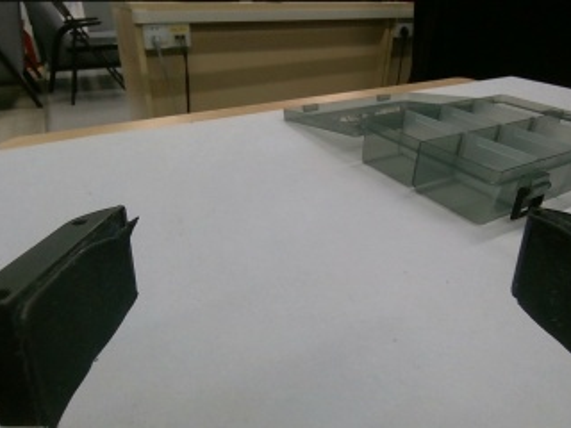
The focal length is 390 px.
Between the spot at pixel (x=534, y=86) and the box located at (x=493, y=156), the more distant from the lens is the spot at pixel (x=534, y=86).
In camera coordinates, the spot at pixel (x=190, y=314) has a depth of 19 centimeters.
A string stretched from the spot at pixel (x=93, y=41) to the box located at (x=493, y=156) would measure 305 centimeters.
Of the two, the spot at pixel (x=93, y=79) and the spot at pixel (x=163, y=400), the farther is the spot at pixel (x=93, y=79).
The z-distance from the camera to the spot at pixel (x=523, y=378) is 16 centimeters.
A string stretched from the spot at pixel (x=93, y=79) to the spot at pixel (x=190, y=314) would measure 366 centimeters.
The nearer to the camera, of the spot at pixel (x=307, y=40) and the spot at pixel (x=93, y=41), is the spot at pixel (x=307, y=40).
